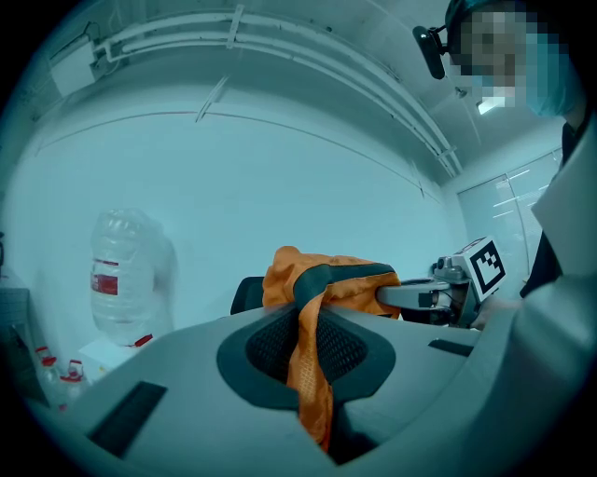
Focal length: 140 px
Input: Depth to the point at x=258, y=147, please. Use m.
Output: The camera is 0.781 m from the point at x=258, y=147.
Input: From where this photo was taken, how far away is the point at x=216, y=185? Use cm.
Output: Roughly 64.3 cm.
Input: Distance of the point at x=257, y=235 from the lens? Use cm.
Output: The point at x=257, y=235 sits about 67.0 cm away.
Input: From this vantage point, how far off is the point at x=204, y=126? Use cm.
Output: Its depth is about 67.5 cm.
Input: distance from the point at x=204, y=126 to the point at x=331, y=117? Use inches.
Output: I get 45.7 in.
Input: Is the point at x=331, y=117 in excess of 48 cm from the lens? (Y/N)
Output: Y
